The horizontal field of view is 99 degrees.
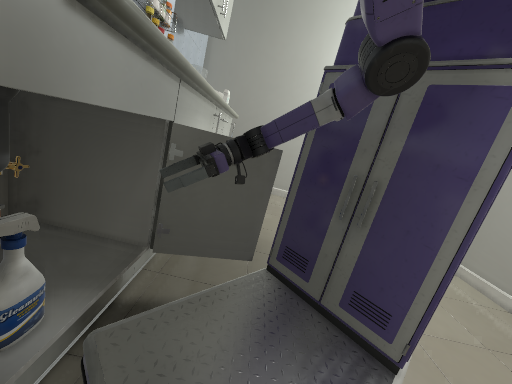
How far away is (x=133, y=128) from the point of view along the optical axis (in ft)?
2.490

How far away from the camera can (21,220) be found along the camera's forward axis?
0.407 metres

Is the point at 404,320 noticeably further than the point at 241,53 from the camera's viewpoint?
No

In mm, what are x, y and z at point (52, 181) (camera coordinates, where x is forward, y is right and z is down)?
(809, -751, -39)

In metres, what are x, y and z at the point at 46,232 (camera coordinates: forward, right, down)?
(0.799, -0.764, 0.148)

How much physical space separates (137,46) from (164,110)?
0.199 meters

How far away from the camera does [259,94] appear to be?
2759mm

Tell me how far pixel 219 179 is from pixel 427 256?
669 mm

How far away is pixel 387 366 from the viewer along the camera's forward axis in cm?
58.4

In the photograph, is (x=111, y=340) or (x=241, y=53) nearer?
(x=111, y=340)

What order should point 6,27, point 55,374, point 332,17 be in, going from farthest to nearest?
point 332,17, point 55,374, point 6,27

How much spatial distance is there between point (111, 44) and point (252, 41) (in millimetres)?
2704

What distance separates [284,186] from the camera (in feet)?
9.947

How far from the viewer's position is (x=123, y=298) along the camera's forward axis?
0.814 m

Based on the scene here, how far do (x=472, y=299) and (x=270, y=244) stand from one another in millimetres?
1453

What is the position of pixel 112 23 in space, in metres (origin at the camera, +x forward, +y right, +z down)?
(0.388, -0.254, -0.299)

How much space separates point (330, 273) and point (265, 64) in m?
2.694

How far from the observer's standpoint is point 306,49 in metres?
2.632

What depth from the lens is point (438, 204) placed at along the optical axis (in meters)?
0.506

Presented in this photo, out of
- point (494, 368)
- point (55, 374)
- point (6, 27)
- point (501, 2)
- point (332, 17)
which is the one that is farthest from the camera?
point (332, 17)

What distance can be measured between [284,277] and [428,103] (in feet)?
2.236

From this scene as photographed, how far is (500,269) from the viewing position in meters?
1.593
